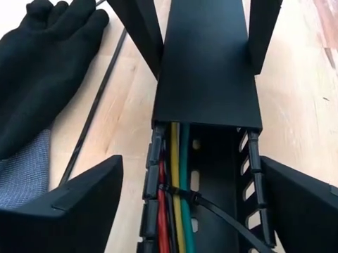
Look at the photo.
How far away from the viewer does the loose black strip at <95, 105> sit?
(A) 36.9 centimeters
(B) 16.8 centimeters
(B) 16.8 centimeters
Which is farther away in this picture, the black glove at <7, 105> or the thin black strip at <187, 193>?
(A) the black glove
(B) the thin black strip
(A) the black glove
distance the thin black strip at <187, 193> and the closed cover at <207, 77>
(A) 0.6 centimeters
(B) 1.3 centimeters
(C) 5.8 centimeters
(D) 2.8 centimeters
(C) 5.8 centimeters
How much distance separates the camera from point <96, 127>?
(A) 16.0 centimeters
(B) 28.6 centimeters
(A) 16.0 centimeters
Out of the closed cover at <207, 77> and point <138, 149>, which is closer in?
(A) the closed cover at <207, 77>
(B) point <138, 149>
(A) the closed cover at <207, 77>
